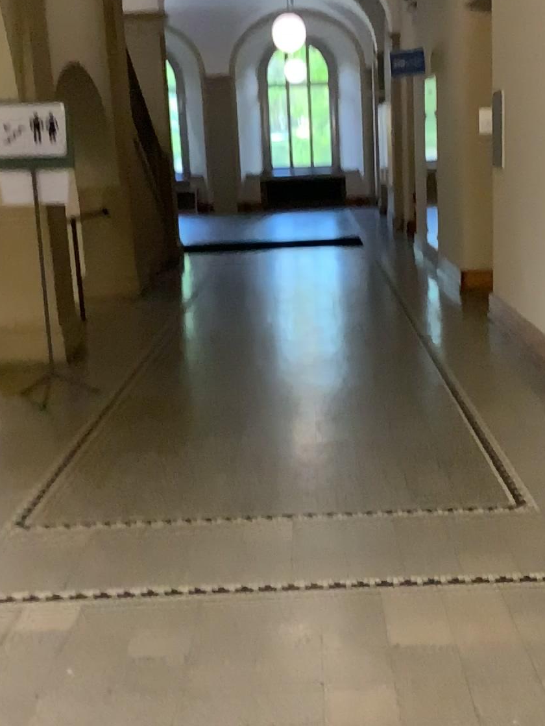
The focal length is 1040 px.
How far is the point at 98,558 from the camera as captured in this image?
390 cm

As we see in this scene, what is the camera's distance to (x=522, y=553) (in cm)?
372

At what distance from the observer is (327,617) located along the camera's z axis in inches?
130

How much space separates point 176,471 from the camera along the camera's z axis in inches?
189

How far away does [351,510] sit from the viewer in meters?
4.25

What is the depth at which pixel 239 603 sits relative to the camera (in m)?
3.45

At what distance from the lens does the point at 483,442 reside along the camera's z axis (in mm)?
4877

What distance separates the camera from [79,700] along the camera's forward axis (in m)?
2.88
